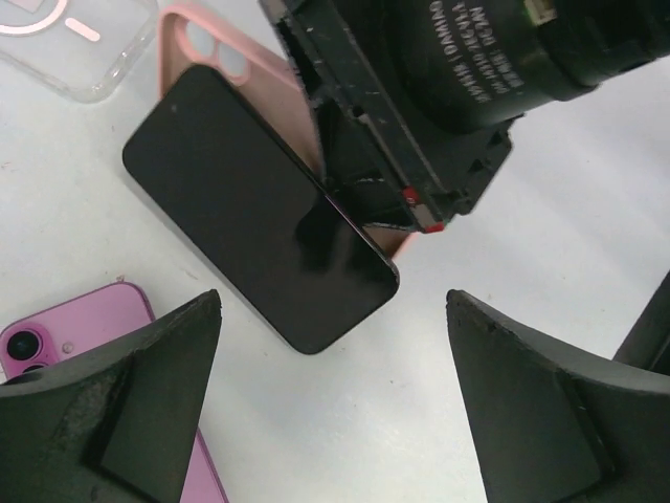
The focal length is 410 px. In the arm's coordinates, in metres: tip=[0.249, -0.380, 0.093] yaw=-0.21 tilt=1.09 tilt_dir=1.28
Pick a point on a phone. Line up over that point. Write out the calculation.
Phone: pixel (205, 156)
Going straight down, the gripper lands at: (317, 314)
Offset right in the image ~ -0.056 m
Offset up in the image ~ 0.073 m
Image right, in the arm's axes = (cos(yaw), sin(yaw)) = (cos(-0.21), sin(-0.21)) = (0.978, -0.208)
Image up, in the arm's axes = (-sin(yaw), cos(yaw)) = (0.208, 0.978)
Move = offset right * image right + offset up * image up = -0.056 * (0.978, -0.208) + 0.073 * (0.208, 0.978) = (-0.040, 0.083) m
Goal = tip + move = (0.249, -0.380) + (-0.040, 0.083) = (0.209, -0.297) m
Length of the move = sqrt((-0.040)**2 + 0.083**2) = 0.092 m
Lined up before the move (within 0.02 m)? 0.092 >= 0.02, so no
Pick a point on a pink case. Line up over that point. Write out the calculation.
Pink case: pixel (268, 84)
Going straight down, the gripper lands at: (317, 314)
Offset right in the image ~ -0.027 m
Offset up in the image ~ 0.096 m
Image right, in the arm's axes = (cos(yaw), sin(yaw)) = (cos(-0.21), sin(-0.21)) = (0.978, -0.208)
Image up, in the arm's axes = (-sin(yaw), cos(yaw)) = (0.208, 0.978)
Move = offset right * image right + offset up * image up = -0.027 * (0.978, -0.208) + 0.096 * (0.208, 0.978) = (-0.006, 0.100) m
Goal = tip + move = (0.249, -0.380) + (-0.006, 0.100) = (0.243, -0.280) m
Length of the move = sqrt((-0.006)**2 + 0.100**2) = 0.100 m
Lined up before the move (within 0.02 m)? 0.100 >= 0.02, so no
